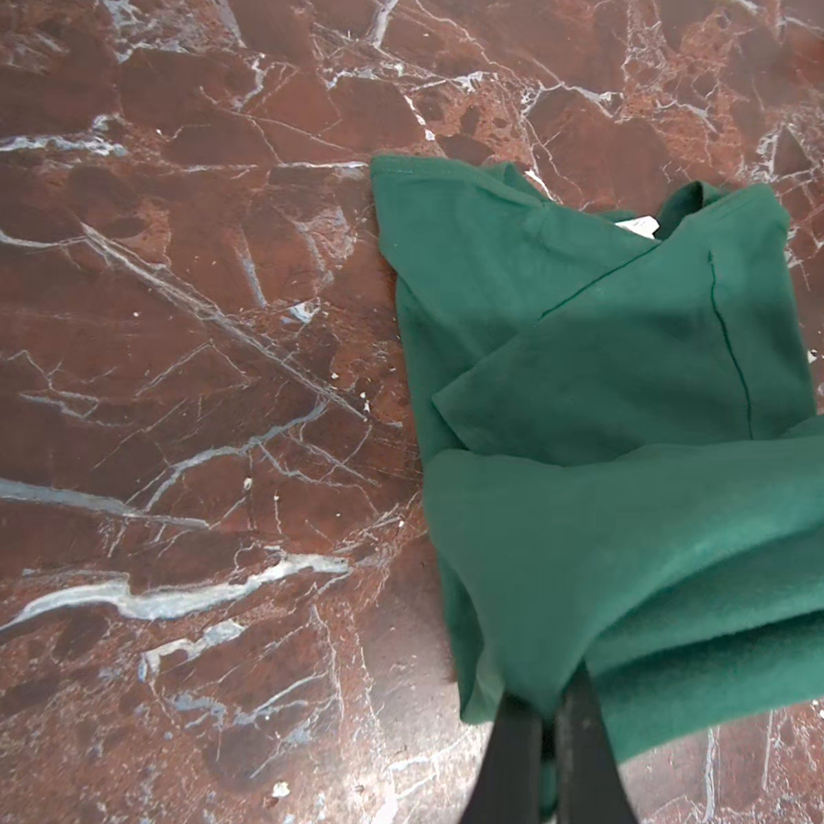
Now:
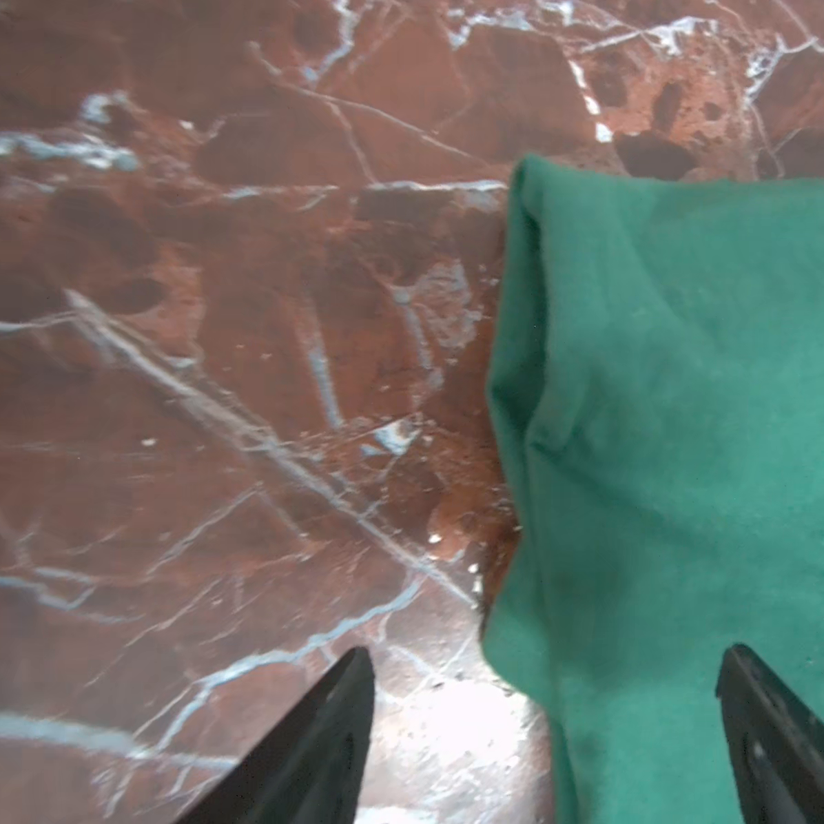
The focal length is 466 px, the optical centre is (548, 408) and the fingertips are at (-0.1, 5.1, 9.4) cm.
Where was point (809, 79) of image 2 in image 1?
[562, 105]
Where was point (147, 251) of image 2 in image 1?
[134, 202]
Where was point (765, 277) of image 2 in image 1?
[535, 213]
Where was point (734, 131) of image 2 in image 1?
[516, 134]
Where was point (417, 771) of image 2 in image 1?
[332, 530]
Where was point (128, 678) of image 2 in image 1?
[123, 463]
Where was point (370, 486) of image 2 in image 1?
[287, 342]
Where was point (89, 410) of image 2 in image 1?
[95, 294]
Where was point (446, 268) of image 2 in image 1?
[331, 211]
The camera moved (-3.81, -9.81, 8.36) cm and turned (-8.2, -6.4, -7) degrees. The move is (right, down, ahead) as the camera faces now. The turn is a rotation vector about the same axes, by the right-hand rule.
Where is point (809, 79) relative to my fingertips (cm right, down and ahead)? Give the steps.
Same point in image 1: (562, 105)
Lens distortion: small
Without the rotation = (562, 105) rotated by (8.2, 6.4, 7) degrees = (665, 2)
Parallax in x = 665 - 809 = -144 px
Pixels from centre = 665 - 548 = 117 px
Depth = (focal length × move right - pixels from centre × move ahead) / parallax = (466 × (-3.81) - 117 × 8.36) / (-144) = (-1775.46 - 978.12) / (-144) = -2753.58 / (-144) = 19.1 cm
Right of the camera ≈ 10.7 cm
Down from the camera ≈ -12.6 cm
From the fingertips = (right, down, depth) - fingertips = (10.7, -12.6, 19.1) - (-0.1, 5.1, 9.4) = (10.8, -17.7, 9.7) cm
Would closing now pinch that exact spot? no
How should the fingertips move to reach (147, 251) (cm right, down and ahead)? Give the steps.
Same point in image 1: (134, 202)
Lens distortion: small
Without the rotation = (134, 202) rotated by (8.2, 6.4, 7) degrees = (221, 92)
Parallax in y = 92 - 251 = -159 px
Pixels from centre = 92 - 408 = -316 px
Depth = (focal length × move down - pixels from centre × move ahead) / parallax = (466 × (-9.81) - (-316) × 8.36) / (-159) = (-4571.46 - (-2641.76)) / (-159) = -1929.7 / (-159) = 12.1 cm
Right of the camera ≈ -10.5 cm
Down from the camera ≈ -3.8 cm
From the fingertips = (right, down, depth) - fingertips = (-10.5, -3.8, 12.1) - (-0.1, 5.1, 9.4) = (-10.4, -8.9, 2.7) cm
Would closing now pinch that exact spot? no
